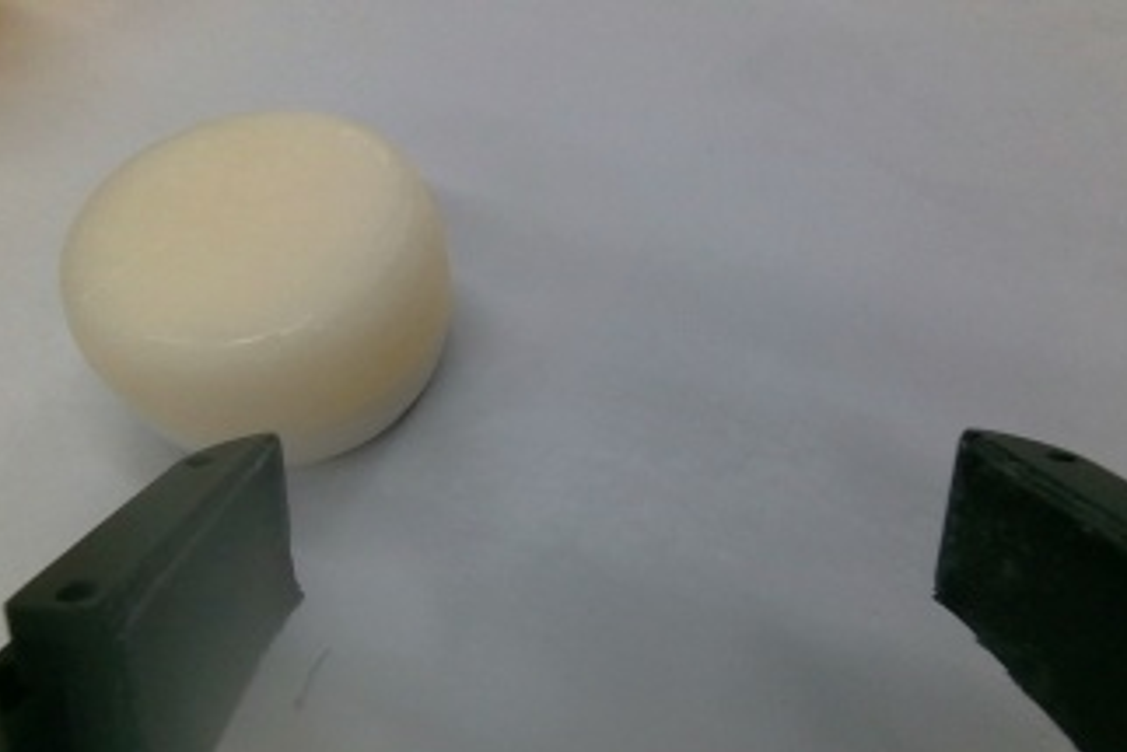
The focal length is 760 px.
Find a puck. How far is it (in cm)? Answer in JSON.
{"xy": [257, 278], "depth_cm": 12.6}
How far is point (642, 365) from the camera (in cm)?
15.8
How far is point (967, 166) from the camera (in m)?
0.18
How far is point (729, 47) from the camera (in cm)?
20.9
